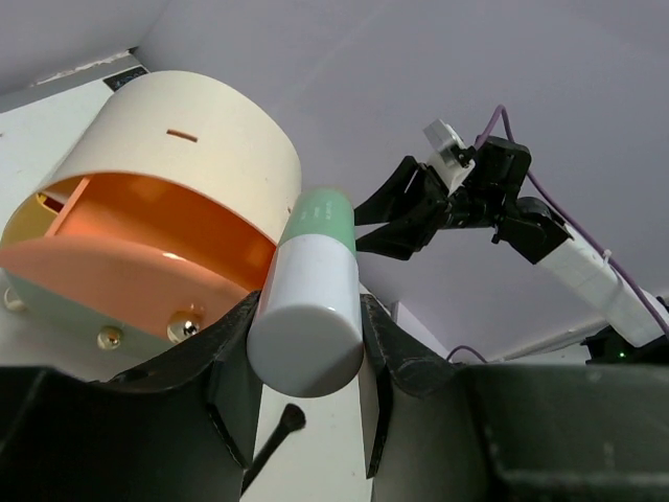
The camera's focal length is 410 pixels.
> How far from the camera would you say the point at x=514, y=295 is (centimetres)? Digits only.
92.7
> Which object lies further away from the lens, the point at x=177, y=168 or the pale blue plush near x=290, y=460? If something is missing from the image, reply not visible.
not visible
> Find a tube and give the pixel. If something is missing from the image, reply not visible.
x=314, y=260
> As seen in the photo, which lies farther from the camera: the point at x=389, y=384 or the point at x=45, y=195?
point at x=45, y=195
